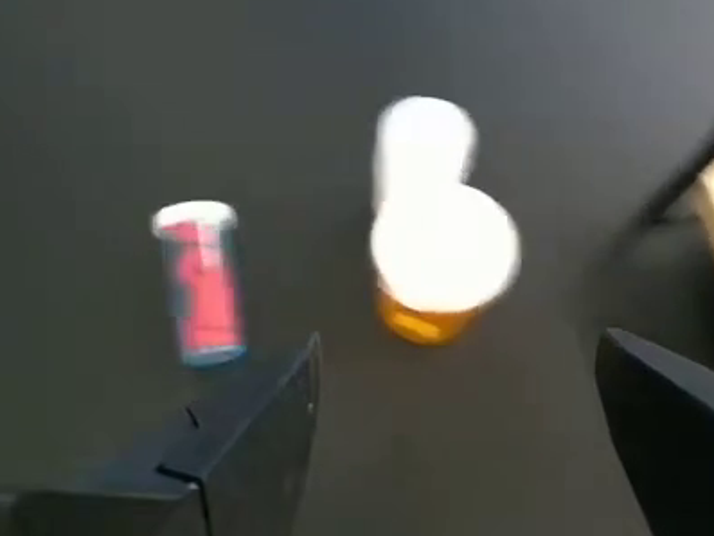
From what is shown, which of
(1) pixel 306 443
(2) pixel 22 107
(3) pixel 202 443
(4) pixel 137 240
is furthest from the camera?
(2) pixel 22 107

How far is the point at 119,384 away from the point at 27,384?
0.035 m

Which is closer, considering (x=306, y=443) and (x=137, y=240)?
(x=306, y=443)

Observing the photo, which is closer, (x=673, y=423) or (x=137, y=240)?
(x=673, y=423)

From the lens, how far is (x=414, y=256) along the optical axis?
188mm

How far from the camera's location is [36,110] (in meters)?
0.287

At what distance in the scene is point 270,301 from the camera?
253mm

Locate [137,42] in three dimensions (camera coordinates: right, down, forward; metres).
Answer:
(-0.108, -0.112, 0.301)

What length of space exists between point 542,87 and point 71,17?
0.240 metres

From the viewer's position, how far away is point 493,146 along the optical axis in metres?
0.280

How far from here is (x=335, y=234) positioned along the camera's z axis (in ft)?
0.866

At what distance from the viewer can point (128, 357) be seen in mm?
245

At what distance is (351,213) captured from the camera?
26.8 cm

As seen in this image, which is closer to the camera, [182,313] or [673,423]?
[673,423]

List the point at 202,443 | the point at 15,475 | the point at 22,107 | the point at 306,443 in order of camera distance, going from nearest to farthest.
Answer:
the point at 202,443 → the point at 306,443 → the point at 15,475 → the point at 22,107

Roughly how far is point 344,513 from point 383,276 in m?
0.098

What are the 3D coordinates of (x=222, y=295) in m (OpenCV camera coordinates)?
(-0.052, 0.011, 0.237)

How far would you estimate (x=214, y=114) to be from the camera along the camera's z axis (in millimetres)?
286

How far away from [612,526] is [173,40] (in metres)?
0.299

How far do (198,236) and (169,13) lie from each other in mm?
139

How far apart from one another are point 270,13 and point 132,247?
0.463 ft

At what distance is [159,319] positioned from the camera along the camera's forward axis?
9.88 inches

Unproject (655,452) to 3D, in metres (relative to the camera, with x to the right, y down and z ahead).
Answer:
(0.044, 0.027, 0.082)
